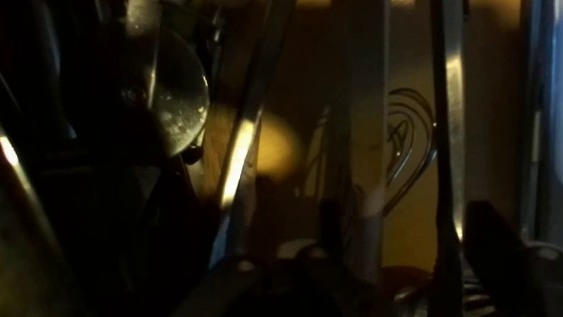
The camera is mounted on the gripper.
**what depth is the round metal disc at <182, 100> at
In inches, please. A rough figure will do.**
8 in

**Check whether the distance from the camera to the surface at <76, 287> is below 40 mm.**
no

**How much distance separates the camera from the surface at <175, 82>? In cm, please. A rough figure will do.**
20 cm

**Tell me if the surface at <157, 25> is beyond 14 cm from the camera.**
yes

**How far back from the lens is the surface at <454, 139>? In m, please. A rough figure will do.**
0.18 m

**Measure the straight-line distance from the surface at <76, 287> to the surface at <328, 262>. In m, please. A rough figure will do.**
0.06 m

